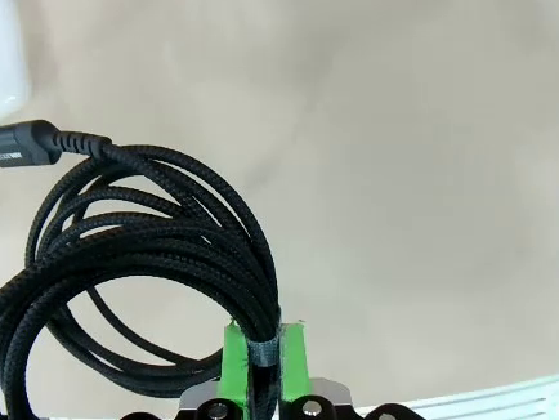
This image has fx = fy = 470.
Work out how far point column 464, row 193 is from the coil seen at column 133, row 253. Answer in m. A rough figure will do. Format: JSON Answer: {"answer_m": 0.31}
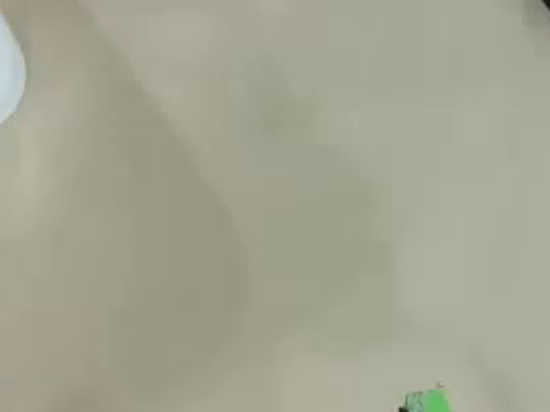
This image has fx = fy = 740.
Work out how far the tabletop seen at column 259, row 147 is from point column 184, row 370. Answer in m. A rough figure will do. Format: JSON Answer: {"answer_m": 0.08}
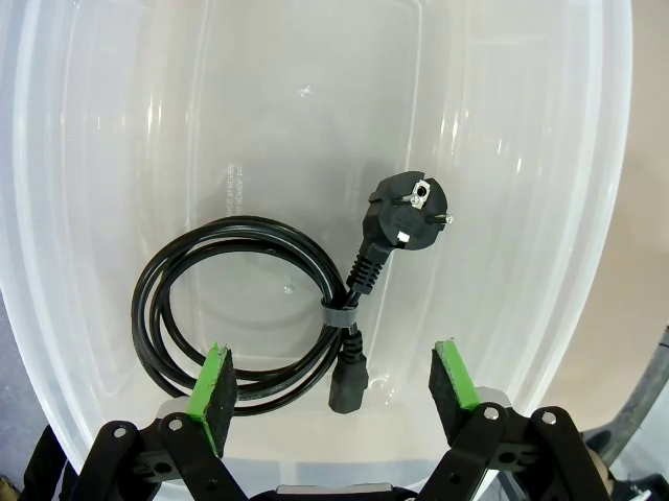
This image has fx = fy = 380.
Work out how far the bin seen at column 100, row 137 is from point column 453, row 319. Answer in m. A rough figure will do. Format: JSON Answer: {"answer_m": 0.26}
